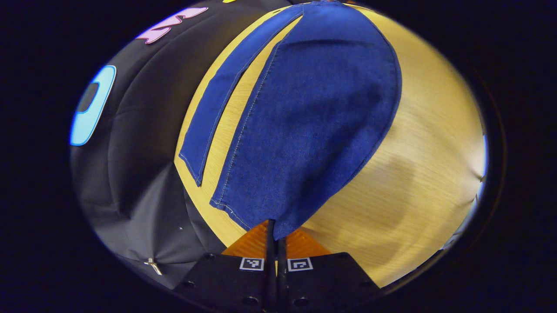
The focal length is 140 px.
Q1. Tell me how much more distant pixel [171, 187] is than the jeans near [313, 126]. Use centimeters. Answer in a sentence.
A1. The front-to-back separation from the jeans near [313, 126] back to pixel [171, 187] is 29.1 cm.

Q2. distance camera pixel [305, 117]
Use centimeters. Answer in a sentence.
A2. The z-distance from the camera to pixel [305, 117] is 11.5 cm.

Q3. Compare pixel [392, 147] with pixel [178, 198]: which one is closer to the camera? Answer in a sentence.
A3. In the depth comparison of pixel [392, 147] and pixel [178, 198], the closer one is pixel [392, 147].

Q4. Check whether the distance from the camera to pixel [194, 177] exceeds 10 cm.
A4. yes

